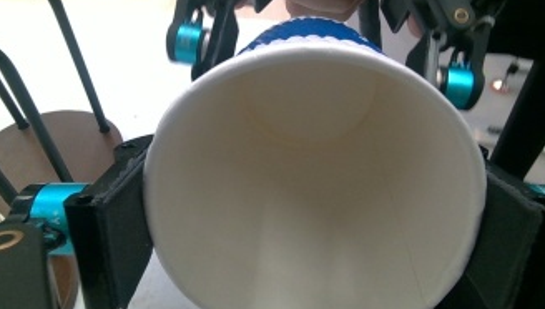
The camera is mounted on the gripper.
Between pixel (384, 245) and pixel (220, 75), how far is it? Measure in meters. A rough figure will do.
0.07 meters
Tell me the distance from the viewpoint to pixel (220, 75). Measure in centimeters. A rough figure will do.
7 centimeters
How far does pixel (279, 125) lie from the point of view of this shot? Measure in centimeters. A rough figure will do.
16 centimeters
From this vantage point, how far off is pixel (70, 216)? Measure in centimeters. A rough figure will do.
7 centimeters
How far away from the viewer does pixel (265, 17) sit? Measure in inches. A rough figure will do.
18 inches
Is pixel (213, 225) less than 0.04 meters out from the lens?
no
